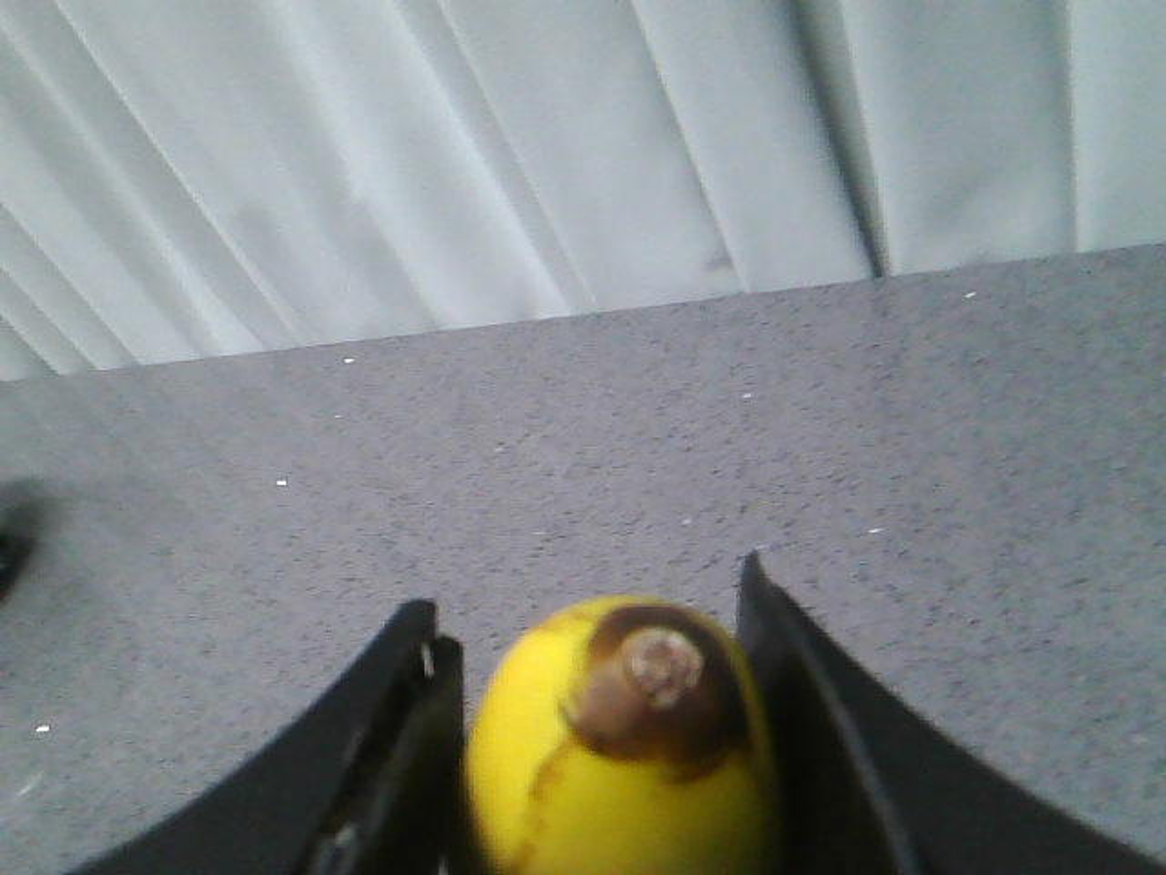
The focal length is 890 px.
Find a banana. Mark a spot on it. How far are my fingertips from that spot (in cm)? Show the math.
Where the fingertips would meet: pixel (600, 662), depth: about 11.7 cm
Banana: pixel (622, 757), depth: about 7.8 cm
Forward = object depth - fingertip depth = 7.8 - 11.7 = -3.9 cm
Right of the fingertips: about 0.1 cm
Down from the fingertips: about -0.2 cm
Total distance = sqrt(forward^2 + right^2 + down^2) = sqrt((-3.9)^2 + 0.1^2 + (-0.2)^2) = 3.9 cm
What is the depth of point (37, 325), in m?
0.97
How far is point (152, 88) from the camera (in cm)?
65.2
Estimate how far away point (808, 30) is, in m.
0.47
